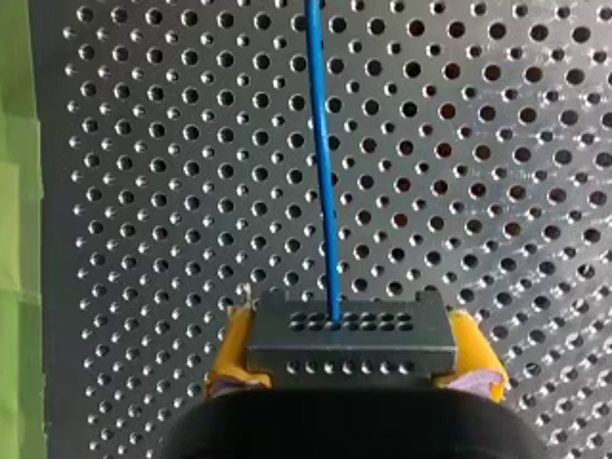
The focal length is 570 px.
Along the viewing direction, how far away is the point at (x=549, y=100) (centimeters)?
Somewhere near 28.8 centimeters.

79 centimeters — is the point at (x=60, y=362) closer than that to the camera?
yep

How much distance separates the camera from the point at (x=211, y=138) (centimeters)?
Depth: 32.8 centimeters.

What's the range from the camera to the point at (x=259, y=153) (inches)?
12.8 inches, roughly.

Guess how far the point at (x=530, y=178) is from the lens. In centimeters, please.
Approximately 29.6 centimeters.

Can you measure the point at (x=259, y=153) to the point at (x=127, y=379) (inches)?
They're about 6.7 inches apart.

